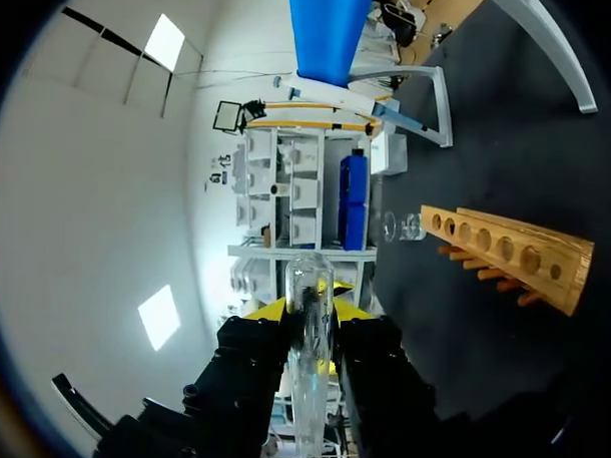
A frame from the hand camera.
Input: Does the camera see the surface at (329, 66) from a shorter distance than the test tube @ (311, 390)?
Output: No.
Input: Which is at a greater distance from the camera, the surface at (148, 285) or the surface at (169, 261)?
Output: surface at (169, 261)
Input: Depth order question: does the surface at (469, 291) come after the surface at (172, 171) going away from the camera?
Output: No.
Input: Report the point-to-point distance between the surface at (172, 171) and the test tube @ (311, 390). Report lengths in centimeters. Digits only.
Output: 264.0
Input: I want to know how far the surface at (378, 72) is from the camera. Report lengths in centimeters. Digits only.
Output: 26.6
